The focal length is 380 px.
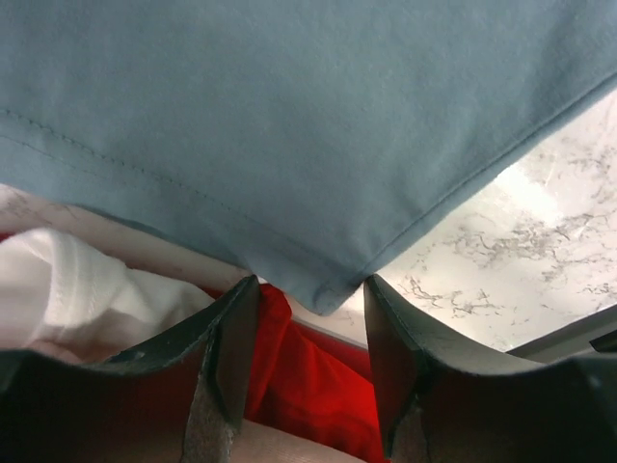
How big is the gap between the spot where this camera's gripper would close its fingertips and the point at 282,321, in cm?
2.0

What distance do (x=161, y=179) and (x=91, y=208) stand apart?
0.086 ft

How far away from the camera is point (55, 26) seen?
83mm

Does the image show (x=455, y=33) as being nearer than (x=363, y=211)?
Yes

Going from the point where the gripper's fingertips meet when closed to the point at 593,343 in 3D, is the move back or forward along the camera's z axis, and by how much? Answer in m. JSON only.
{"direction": "forward", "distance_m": 0.055}

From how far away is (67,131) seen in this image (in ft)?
0.34

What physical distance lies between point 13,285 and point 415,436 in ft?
0.39

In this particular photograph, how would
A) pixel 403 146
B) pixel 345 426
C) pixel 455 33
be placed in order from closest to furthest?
pixel 455 33 → pixel 403 146 → pixel 345 426

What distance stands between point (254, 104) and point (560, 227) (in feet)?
0.38

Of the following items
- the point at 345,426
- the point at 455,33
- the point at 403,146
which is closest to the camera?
the point at 455,33

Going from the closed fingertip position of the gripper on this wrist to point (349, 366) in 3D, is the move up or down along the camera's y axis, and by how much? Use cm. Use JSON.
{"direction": "down", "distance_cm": 4.5}

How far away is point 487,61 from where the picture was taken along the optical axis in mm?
91

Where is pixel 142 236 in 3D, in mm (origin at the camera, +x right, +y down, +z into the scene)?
(-60, 1, 132)

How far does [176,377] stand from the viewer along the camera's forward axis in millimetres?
61

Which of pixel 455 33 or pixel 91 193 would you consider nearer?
pixel 455 33

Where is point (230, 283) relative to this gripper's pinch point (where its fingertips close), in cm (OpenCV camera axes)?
(-3.2, 0.1, 0.2)

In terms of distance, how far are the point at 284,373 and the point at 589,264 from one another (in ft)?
0.43

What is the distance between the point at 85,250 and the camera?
110mm

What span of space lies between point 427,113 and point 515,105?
0.02m

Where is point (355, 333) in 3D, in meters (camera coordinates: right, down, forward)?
(0.020, 0.049, 0.185)

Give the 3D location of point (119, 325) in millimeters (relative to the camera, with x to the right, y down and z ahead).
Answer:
(-58, 28, 112)

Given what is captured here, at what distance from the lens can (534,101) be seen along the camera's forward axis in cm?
10.0

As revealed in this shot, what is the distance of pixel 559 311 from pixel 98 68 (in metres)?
0.20

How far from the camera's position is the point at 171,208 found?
0.12 metres

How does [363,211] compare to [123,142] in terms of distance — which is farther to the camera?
[363,211]

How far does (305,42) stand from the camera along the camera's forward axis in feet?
0.29

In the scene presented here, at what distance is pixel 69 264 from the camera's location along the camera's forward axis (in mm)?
104
